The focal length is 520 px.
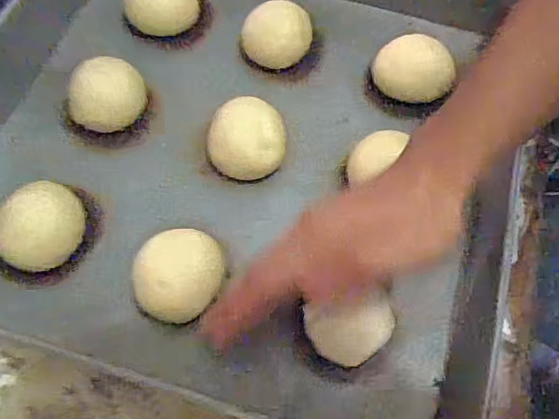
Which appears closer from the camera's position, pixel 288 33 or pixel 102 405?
pixel 102 405

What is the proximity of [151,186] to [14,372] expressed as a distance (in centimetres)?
16.6

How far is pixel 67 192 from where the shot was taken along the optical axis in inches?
15.72

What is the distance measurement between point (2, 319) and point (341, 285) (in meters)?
0.242

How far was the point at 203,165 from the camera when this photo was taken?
0.446 m

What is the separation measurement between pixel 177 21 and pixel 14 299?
284 mm

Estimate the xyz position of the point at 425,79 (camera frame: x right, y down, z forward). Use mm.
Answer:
(127, -113, 452)

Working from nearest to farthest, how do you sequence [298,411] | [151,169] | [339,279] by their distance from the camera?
[298,411]
[339,279]
[151,169]

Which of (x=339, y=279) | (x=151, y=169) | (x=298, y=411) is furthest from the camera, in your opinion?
(x=151, y=169)

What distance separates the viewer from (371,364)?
1.194 feet

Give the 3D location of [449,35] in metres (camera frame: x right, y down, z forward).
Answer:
(0.165, -0.168, 0.503)

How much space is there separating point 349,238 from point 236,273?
0.091 metres

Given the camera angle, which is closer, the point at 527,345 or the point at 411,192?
the point at 527,345

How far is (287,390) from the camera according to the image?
1.170 feet

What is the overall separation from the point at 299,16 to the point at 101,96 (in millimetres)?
188

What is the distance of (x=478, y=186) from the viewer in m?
0.399

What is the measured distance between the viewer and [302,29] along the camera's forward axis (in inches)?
18.43

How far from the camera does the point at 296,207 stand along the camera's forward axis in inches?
16.44

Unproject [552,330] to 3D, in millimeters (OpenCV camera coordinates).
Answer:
(190, 84, 357)

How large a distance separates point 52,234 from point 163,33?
22.7 cm

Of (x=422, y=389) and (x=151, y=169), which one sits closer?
(x=422, y=389)

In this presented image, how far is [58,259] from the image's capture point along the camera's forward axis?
1.252 ft

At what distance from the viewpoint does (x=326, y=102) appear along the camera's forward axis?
1.549 feet
